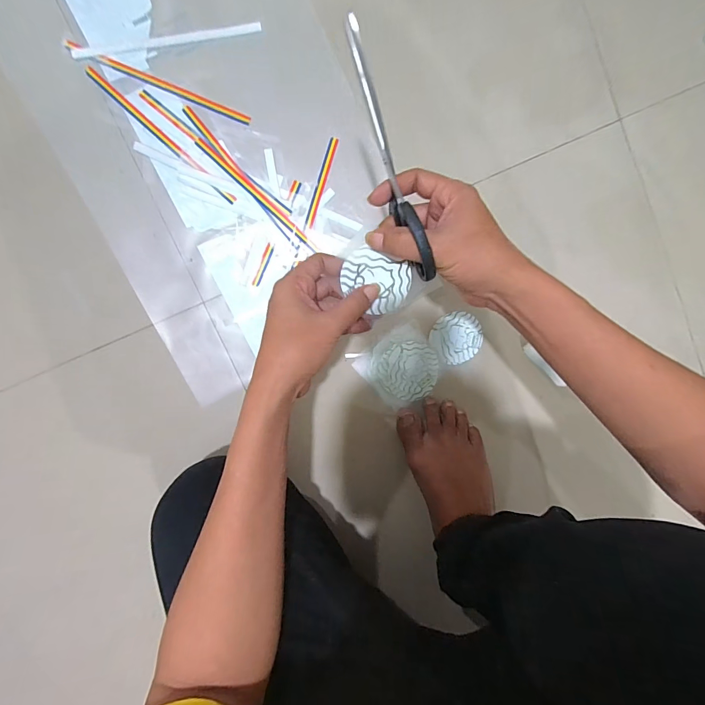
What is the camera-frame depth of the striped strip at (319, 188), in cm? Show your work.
Opposite edges: (335, 137), (307, 229)
Actual size parallel to the image plane: about 12.3 cm
Size in pixels = sqrt((335 - 307)^2 + (229 - 137)^2) = 96 px
Focal length: about 390 px
Distance from the camera = focal length * actual size / size in pixels = 390 * 12.3 / 96 = 50.0 cm
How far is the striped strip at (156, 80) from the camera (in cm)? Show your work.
Opposite edges: (65, 45), (251, 120)
Actual size parallel to the image plane: about 24.2 cm
Size in pixels = sqrt((251 - 65)^2 + (120 - 45)^2) = 201 px
Distance from the camera = focal length * actual size / size in pixels = 390 * 24.2 / 201 = 47.0 cm
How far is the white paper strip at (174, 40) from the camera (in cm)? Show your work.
Opposite edges: (69, 52), (260, 31)
Actual size parallel to the image plane: about 23.0 cm
Size in pixels = sqrt((260 - 69)^2 + (52 - 31)^2) = 192 px
Distance from the camera = focal length * actual size / size in pixels = 390 * 23.0 / 192 = 46.7 cm
